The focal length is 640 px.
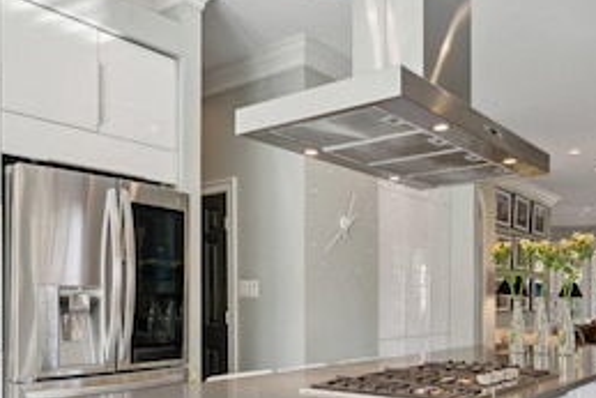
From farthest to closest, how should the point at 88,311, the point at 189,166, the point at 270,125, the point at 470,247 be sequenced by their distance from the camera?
1. the point at 470,247
2. the point at 189,166
3. the point at 88,311
4. the point at 270,125

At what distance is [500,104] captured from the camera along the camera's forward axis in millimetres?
5391

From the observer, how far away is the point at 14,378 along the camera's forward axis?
8.50 feet

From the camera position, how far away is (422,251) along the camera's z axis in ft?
17.2

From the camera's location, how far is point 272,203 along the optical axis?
4.24 meters

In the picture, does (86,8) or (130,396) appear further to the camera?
(86,8)

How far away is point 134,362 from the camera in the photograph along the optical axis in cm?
298

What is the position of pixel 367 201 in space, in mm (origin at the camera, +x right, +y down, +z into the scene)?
(496, 46, 4592)

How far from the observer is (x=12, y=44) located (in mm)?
2835

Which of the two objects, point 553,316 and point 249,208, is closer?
point 553,316

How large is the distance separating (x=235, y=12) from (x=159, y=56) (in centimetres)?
66

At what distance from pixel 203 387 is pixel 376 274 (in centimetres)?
282

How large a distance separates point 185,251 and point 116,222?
43 cm

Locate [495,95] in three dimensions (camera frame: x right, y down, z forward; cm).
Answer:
(155, -76, 517)

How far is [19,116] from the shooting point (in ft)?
9.21

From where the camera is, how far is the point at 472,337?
19.5 ft

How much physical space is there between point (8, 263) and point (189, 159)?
42.9 inches

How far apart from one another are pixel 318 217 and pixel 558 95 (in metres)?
2.35

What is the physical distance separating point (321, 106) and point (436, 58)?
0.48 metres

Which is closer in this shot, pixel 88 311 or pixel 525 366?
pixel 525 366

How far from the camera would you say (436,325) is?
538cm

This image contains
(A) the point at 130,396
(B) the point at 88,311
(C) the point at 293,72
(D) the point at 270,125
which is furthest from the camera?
(C) the point at 293,72

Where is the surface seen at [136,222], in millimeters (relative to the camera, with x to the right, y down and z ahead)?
(-762, 131, 3089)
